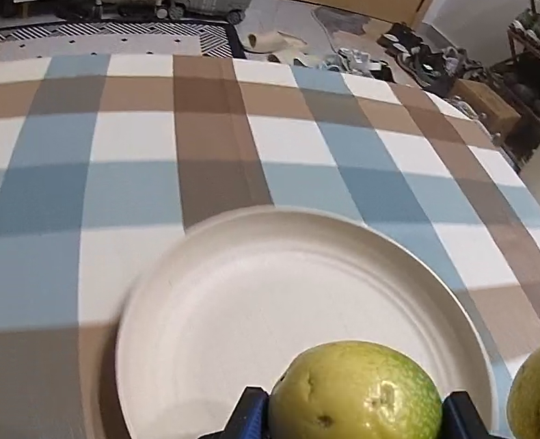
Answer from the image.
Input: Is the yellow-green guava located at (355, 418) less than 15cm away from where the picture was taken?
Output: Yep.
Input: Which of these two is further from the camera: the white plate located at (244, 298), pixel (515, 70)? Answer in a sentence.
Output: Pixel (515, 70) is farther.
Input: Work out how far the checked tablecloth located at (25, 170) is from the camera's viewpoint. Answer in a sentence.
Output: The camera is 27.6cm from the checked tablecloth located at (25, 170).
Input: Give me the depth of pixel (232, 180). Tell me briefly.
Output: Maybe 31.3cm.
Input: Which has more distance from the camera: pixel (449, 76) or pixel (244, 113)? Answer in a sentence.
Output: Pixel (449, 76) is more distant.
